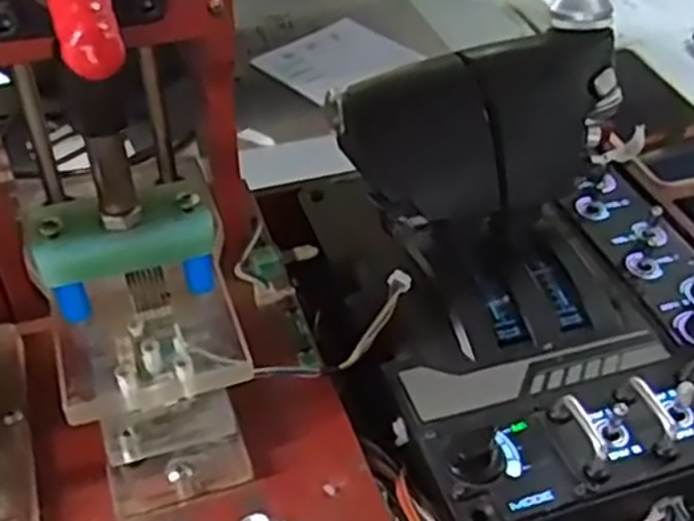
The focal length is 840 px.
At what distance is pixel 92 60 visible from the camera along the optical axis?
18.4 centimetres

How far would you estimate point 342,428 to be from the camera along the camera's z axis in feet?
1.079

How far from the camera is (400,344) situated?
371 mm

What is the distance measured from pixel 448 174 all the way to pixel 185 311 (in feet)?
0.453

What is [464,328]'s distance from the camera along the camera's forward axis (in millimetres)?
374

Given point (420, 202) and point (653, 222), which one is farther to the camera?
point (653, 222)

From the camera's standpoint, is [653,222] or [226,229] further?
[653,222]

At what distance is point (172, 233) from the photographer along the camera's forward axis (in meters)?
0.292

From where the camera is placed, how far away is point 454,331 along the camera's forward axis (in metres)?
0.374

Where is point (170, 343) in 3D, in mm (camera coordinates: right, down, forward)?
(-66, 31, 313)

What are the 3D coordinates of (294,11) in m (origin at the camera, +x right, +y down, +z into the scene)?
(-0.045, -0.213, 0.722)

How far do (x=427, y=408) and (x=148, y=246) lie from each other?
5.23 inches

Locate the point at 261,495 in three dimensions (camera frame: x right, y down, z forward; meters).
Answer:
(-0.031, 0.086, 0.306)

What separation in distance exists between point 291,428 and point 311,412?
0.011 m

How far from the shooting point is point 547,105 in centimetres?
39.9

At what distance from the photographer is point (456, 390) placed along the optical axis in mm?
351

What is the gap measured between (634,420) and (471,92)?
16.5 centimetres

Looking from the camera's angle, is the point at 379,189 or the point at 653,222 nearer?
the point at 379,189

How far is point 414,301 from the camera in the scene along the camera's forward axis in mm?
386

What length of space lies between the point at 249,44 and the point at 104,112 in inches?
17.11

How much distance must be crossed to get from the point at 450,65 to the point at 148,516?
243 mm
